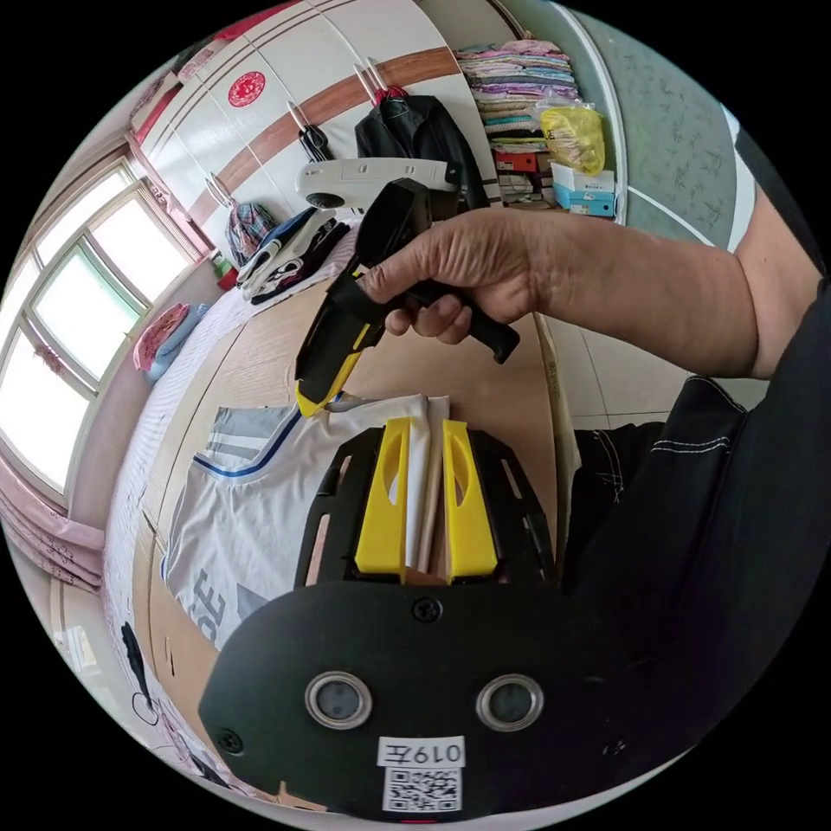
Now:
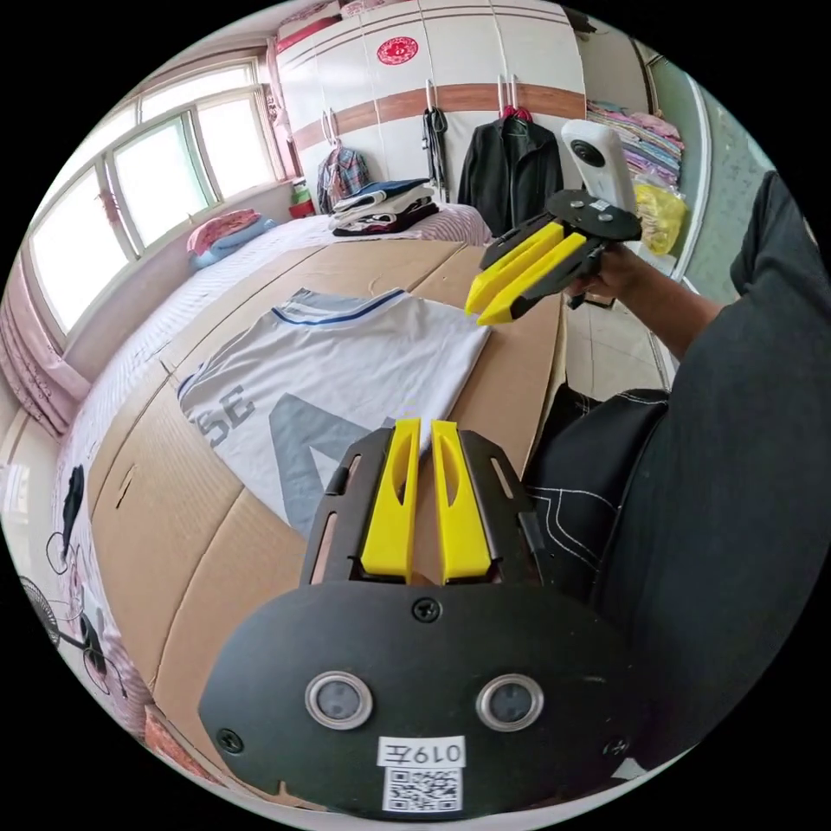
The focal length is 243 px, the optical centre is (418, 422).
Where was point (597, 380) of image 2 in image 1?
[590, 338]
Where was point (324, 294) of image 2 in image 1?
[242, 410]
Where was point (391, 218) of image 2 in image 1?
[297, 264]
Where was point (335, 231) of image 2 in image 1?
[252, 300]
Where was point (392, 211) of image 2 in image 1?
[295, 256]
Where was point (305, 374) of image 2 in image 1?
[249, 555]
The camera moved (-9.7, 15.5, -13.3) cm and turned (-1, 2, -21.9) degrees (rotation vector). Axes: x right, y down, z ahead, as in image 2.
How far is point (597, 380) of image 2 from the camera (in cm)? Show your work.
Match in image 1: (590, 338)
Lens distortion: too large to triangulate
Depth ~ 123.2 cm
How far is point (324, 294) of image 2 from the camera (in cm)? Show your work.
Match in image 1: (242, 410)
Lens distortion: too large to triangulate
Depth ~ 53.8 cm
